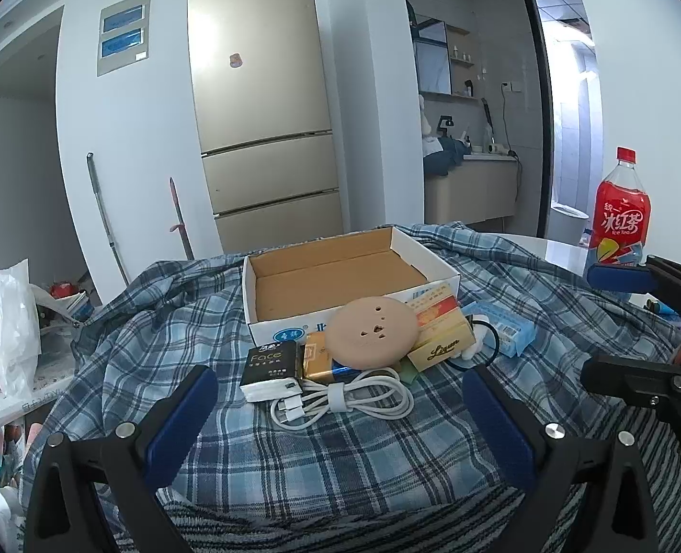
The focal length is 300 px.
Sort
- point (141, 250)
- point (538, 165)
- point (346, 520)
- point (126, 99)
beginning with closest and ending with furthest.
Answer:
point (346, 520)
point (126, 99)
point (141, 250)
point (538, 165)

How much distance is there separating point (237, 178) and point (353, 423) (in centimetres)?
106.2

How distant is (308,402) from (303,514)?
0.331 feet

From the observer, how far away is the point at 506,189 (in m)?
1.636

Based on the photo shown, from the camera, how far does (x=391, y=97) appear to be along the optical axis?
3.939ft

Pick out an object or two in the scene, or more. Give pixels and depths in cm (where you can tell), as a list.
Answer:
- empty cardboard box [341,280]: 42.0 cm
- yellow box [441,343]: 22.6 cm
- black tissue pack [271,366]: 23.5 cm
- plaid cloth [341,443]: 19.3 cm
- coiled white cable [341,400]
- blue packet [508,333]: 24.4 cm

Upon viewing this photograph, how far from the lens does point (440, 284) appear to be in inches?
11.81

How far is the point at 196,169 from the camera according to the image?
141.3 centimetres

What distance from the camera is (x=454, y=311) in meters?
0.242

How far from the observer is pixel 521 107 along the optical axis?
1.545 m

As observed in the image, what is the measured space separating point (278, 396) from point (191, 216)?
1.573 meters

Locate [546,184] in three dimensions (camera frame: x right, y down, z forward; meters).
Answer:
(1.461, -0.660, 1.639)

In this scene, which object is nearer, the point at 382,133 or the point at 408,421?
the point at 408,421

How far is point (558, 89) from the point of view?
78.43 inches

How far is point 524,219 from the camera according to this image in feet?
6.137

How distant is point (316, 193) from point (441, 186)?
72.0cm

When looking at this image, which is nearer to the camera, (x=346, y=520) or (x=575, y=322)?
(x=346, y=520)

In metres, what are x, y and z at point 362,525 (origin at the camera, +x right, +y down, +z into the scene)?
(0.012, 0.137, 0.118)
